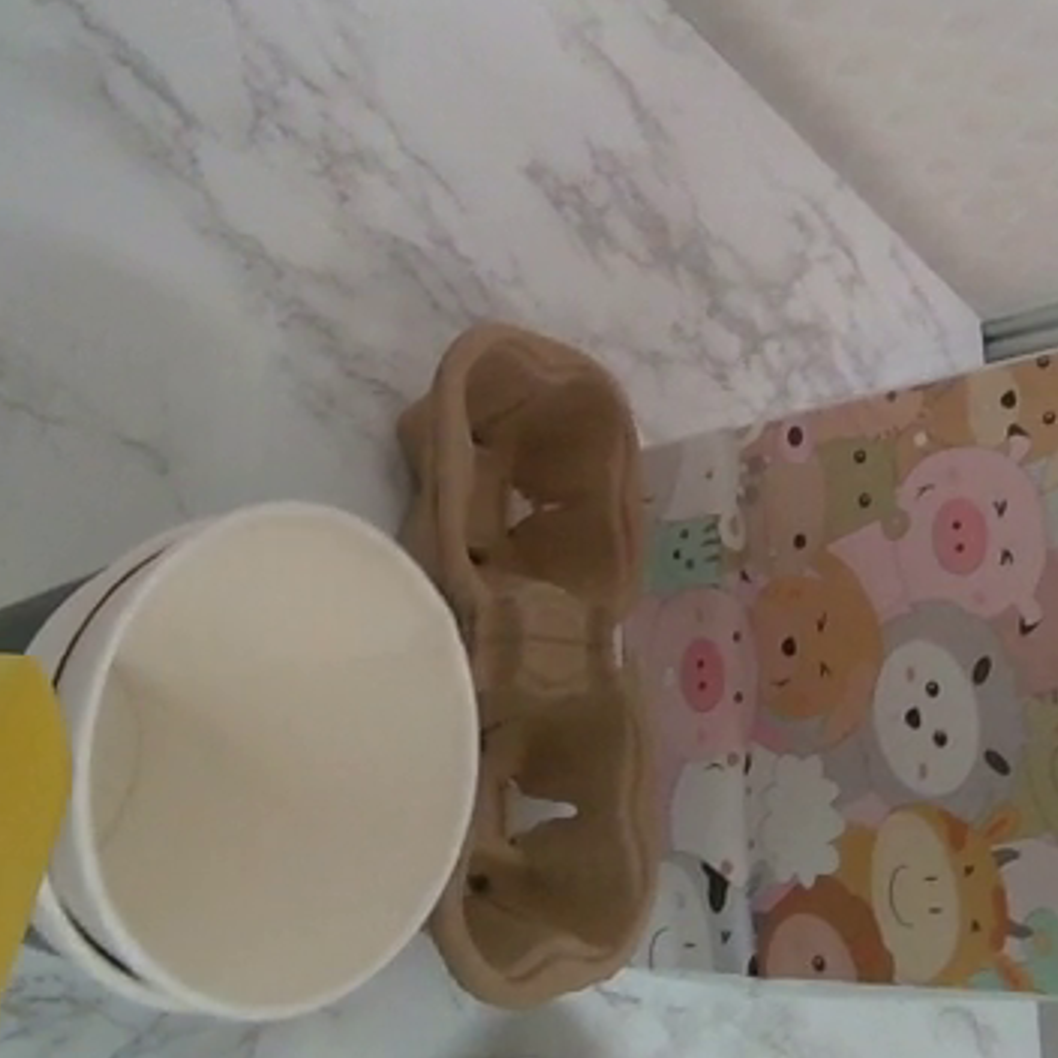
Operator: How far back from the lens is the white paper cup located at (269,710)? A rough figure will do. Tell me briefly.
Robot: Around 26 cm.
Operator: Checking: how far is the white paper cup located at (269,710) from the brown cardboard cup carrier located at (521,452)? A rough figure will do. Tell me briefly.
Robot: approx 20 cm
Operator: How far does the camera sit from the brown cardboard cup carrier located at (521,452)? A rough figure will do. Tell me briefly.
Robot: Somewhere near 45 cm.
